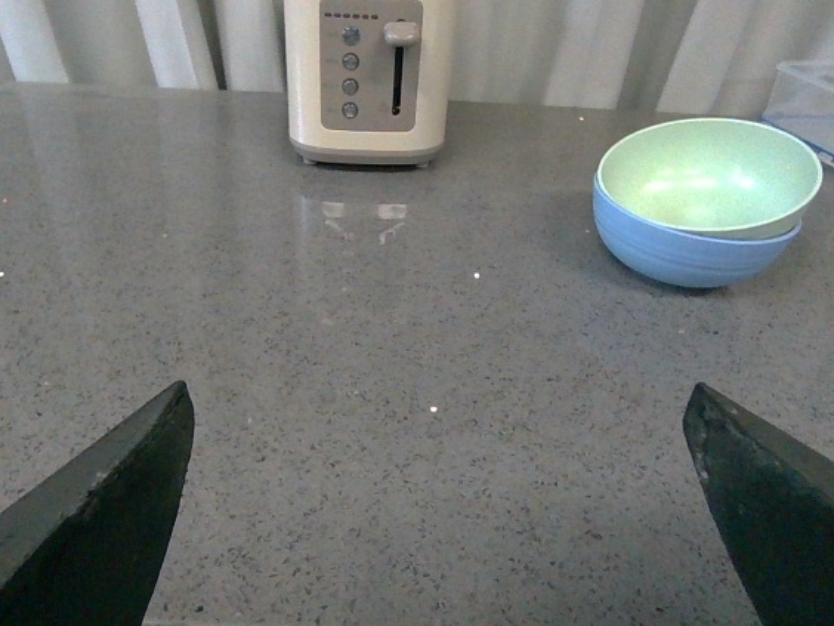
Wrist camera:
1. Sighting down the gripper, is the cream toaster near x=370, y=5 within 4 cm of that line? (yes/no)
yes
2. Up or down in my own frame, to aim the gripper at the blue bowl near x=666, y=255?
down
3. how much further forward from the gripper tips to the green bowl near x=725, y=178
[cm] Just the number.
33.8
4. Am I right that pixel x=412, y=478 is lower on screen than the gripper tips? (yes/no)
yes
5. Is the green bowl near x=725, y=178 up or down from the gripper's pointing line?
down
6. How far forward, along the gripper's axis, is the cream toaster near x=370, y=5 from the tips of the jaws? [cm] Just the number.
44.3
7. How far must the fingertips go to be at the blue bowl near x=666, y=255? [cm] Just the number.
32.3
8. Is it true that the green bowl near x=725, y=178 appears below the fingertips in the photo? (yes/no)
no
